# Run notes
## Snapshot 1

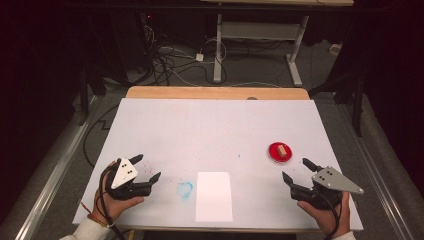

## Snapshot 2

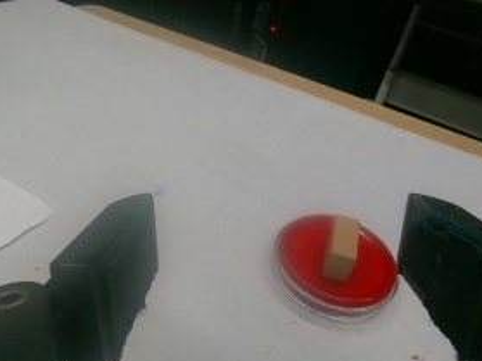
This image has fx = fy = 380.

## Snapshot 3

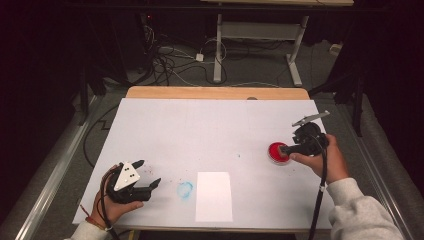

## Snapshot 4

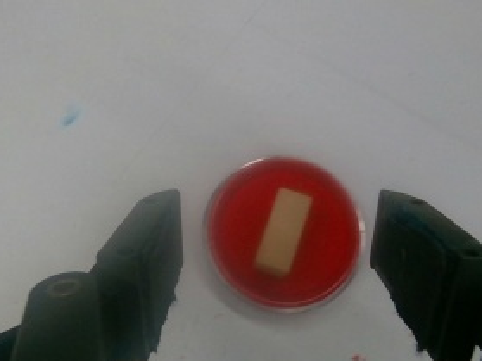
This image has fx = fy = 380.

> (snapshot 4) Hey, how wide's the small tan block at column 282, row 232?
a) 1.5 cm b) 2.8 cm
a
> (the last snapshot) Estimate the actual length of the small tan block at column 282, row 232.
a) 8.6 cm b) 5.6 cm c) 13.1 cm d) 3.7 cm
d
